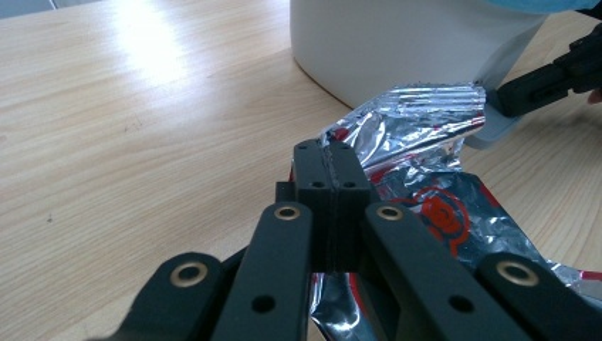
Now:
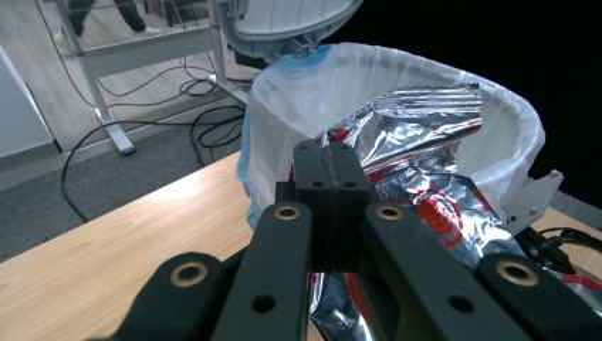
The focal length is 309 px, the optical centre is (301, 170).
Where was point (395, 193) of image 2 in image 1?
moved
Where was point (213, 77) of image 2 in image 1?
out of view
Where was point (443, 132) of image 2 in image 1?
moved
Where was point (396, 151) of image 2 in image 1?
moved
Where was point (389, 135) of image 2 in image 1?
moved
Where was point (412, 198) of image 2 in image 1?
moved
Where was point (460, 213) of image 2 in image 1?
moved
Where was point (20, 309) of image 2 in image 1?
out of view
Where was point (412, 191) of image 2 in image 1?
moved
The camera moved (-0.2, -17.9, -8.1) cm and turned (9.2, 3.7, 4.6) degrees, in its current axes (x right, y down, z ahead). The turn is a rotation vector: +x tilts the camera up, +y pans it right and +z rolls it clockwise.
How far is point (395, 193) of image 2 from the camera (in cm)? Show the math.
Same point in image 1: it moved, so can't triangulate
Depth by eye ≈ 11.4 cm
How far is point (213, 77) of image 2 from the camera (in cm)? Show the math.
Same point in image 1: out of view, so can't triangulate
Depth by eye ≈ 216.1 cm
